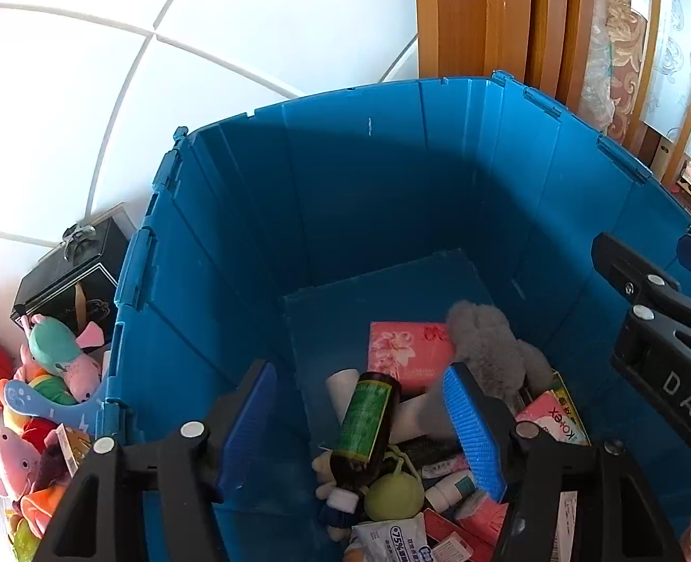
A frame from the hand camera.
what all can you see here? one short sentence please there's a big blue bin holding a dark bottle with a green label, a grey fluffy toy, a pink box, a green round item and assorted packets, with colorful soft toys and a black box off to the left and a black gripper in front.
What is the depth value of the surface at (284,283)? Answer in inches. 19.4 inches
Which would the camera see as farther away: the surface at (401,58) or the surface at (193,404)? The surface at (401,58)
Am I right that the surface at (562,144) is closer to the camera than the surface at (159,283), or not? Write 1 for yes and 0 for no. 0
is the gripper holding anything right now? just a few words nothing, the jaws are open
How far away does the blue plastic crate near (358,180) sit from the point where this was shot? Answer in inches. 15.7 inches
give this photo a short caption robot gripper over a bin of mixed items
